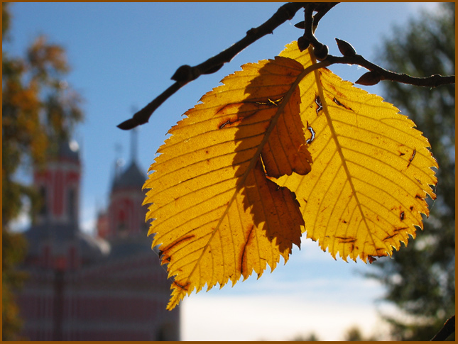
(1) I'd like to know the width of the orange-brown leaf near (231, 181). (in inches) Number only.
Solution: 2.0
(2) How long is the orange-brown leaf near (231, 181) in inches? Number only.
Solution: 3.6
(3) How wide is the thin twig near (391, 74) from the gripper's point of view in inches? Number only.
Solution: 0.1
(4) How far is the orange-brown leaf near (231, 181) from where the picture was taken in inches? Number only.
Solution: 9.4
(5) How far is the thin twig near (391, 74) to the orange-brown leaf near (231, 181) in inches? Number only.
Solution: 2.5
